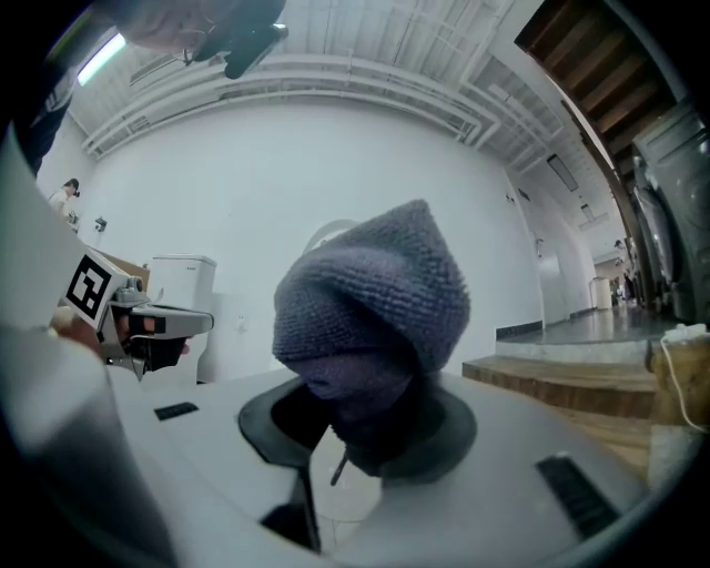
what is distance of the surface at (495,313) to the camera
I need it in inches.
The surface at (495,313) sits about 40.7 in away.

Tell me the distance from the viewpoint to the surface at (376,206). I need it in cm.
100.3 cm from the camera.

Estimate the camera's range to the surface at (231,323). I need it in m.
Close to 0.691 m.

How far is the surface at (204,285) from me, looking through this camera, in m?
That's 0.570 m.

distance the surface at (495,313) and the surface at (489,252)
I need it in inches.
About 19.4 in.

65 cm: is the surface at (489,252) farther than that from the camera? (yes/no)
Yes

